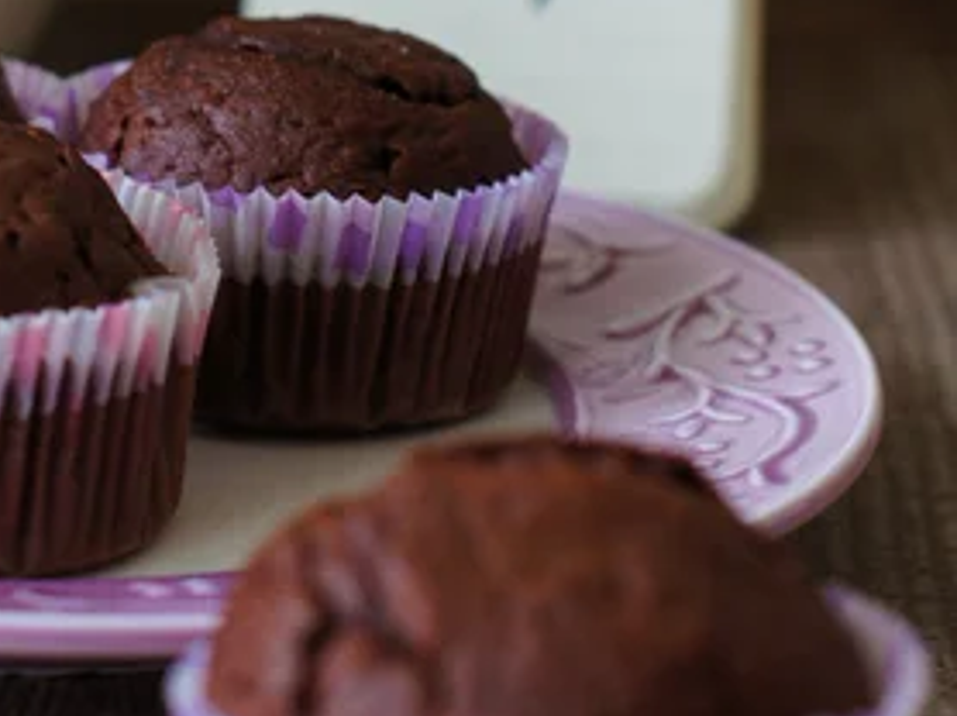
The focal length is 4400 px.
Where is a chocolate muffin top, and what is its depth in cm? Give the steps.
Pixel: (528, 621)
Endpoints: (225, 628), (838, 621)
Span in the image = √((838 - 225)² + (628 - 621)²) = 613 px
True span ≈ 5.9 cm
Depth = focal length · true span / span in the image = 4400 · 5.9 / 613 = 42.3 cm
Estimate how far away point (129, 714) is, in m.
0.50
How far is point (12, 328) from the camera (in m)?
0.50
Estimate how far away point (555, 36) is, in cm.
72.4
